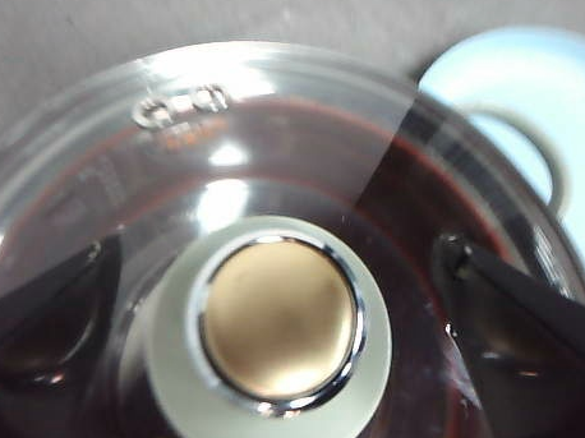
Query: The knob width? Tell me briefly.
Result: It measures about 41 mm.
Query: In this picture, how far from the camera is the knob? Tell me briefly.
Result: Approximately 151 mm.
